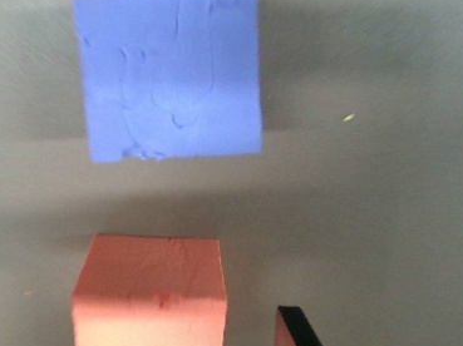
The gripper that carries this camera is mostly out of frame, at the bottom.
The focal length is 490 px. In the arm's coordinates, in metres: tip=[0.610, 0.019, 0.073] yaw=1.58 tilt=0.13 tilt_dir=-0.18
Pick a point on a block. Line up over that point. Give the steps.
Block: pixel (149, 295)
Going straight down, the gripper lands at: (141, 276)
Gap right in the image ≈ 0.004 m
Gap up in the image ≈ -0.003 m
Image right, in the arm's axes = (cos(yaw), sin(yaw)) = (cos(1.58), sin(1.58)) = (-0.009, 1.000)
Image up, in the arm's axes = (-sin(yaw), cos(yaw)) = (-1.000, -0.009)
Move = gap right × image right + gap up × image up = 0.004 × (-0.009, 1.000) + (-0.003) × (-1.000, -0.009) = (0.003, 0.004) m
Target = tip + move = (0.610, 0.019) + (0.003, 0.004) = (0.613, 0.023) m
Length of the move = √(0.003² + 0.004²) = 0.005 m
Lined up already (within 0.02 m)? 0.005 < 0.02, so yes
